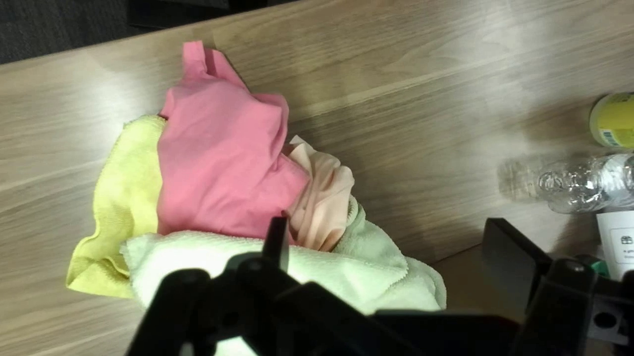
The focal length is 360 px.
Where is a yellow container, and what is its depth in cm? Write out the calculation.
Pixel: (614, 120)
Edge pixels: (611, 94), (611, 147)
Size in the image = 147 - 94 = 53 px
True size ≈ 6.6 cm
Distance = focal length · true size / size in the image = 360 · 6.6 / 53 = 44.8 cm
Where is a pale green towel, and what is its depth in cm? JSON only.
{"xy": [366, 277], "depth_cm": 26.1}
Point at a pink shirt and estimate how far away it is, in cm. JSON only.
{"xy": [223, 158], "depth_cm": 25.7}
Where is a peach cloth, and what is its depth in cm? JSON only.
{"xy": [327, 198], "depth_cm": 27.2}
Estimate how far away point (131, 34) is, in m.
1.036
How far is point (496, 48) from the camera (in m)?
0.429
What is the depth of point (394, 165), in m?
0.425
